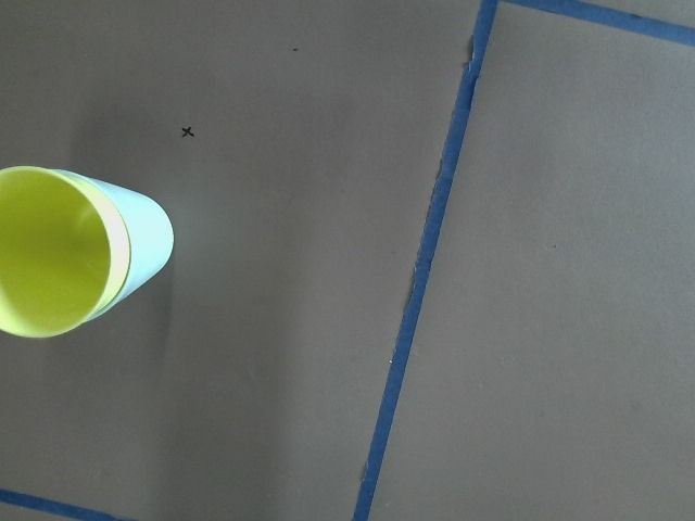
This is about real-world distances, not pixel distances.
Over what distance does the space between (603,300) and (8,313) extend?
13.11 inches

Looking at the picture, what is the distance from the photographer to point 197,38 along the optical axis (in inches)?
12.12

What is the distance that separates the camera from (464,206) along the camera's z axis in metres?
0.317

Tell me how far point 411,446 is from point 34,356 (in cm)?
25.9

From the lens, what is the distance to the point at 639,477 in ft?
1.102

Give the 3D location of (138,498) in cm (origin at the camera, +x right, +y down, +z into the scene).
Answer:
(-14.5, 16.5, 34.4)

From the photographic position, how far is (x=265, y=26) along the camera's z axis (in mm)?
306

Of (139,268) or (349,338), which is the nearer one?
(139,268)

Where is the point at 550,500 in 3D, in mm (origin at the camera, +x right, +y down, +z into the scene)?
(136, 164, 339)

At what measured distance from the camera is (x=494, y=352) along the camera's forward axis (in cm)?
32.7

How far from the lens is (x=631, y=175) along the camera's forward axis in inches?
12.31

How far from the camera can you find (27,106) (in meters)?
0.315

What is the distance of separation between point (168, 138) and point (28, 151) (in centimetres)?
9.1

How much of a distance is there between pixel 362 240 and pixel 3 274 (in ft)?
0.634

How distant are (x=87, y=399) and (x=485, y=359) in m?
0.267

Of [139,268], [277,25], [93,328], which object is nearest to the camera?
[139,268]

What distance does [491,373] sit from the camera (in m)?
0.329

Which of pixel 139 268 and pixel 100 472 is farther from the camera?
pixel 100 472

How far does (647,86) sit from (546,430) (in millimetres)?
227

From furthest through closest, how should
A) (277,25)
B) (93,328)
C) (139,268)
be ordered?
(93,328)
(277,25)
(139,268)

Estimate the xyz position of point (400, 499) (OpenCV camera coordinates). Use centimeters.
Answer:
(3.5, 16.4, 34.1)

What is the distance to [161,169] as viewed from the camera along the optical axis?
1.042 ft
